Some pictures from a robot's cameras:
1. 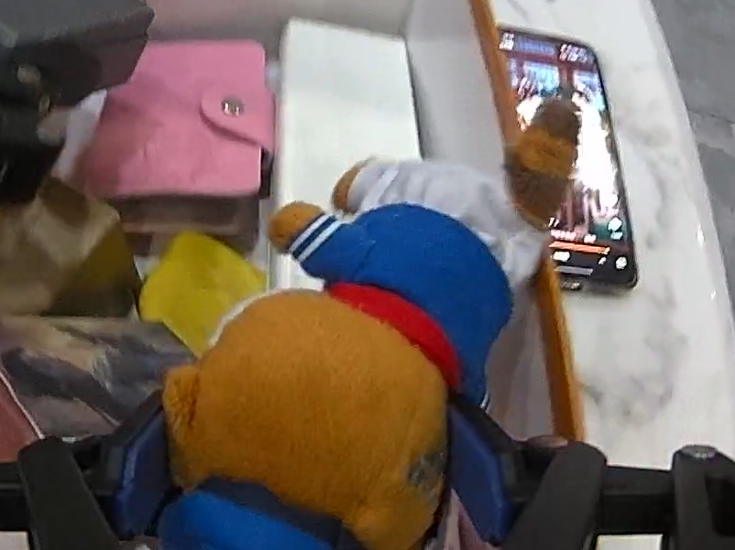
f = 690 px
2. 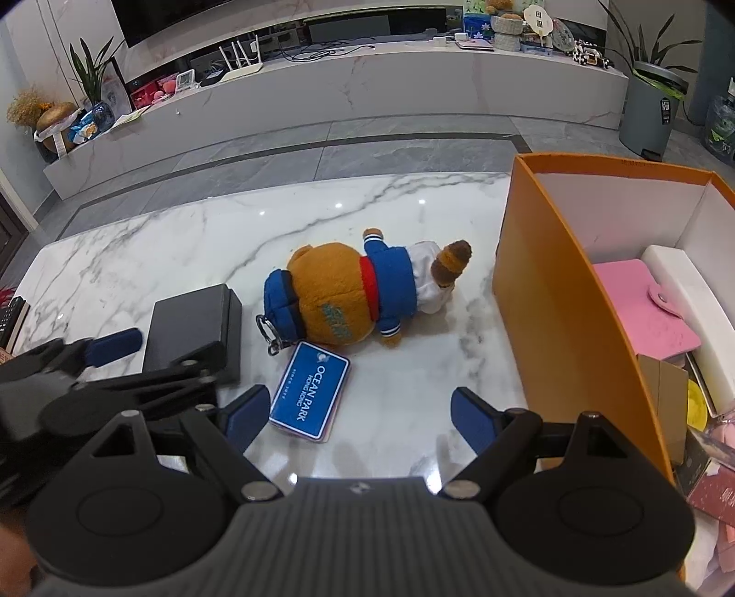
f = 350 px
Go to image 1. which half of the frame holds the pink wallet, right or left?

left

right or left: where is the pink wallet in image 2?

right

